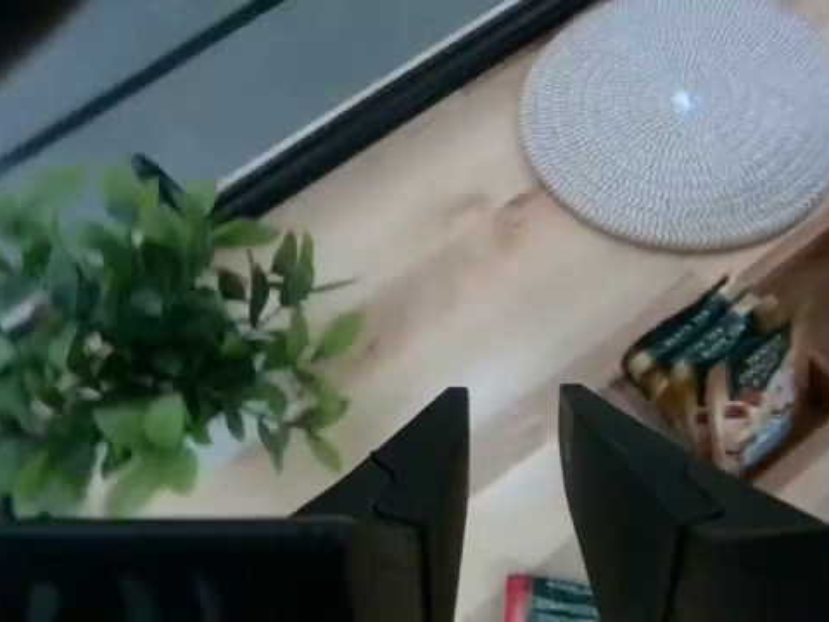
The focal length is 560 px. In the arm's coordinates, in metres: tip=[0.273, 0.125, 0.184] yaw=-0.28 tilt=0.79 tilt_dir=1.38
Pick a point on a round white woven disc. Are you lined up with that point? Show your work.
Round white woven disc: at (691, 101)
Where the gripper would land, going straight down: (521, 513)
Offset right in the image ≈ 0.113 m
Offset up in the image ≈ 0.235 m
Image right, in the arm's axes = (cos(yaw), sin(yaw)) = (cos(-0.28), sin(-0.28)) = (0.961, -0.276)
Image up, in the arm's axes = (-sin(yaw), cos(yaw)) = (0.276, 0.961)
Move = offset right × image right + offset up × image up = 0.113 × (0.961, -0.276) + 0.235 × (0.276, 0.961) = (0.173, 0.195) m
Target = tip + move = (0.273, 0.125) + (0.173, 0.195) = (0.446, 0.320) m
Length of the move = √(0.173² + 0.195²) = 0.261 m
Lined up (within 0.02 m)? 0.261 ≥ 0.02, so no
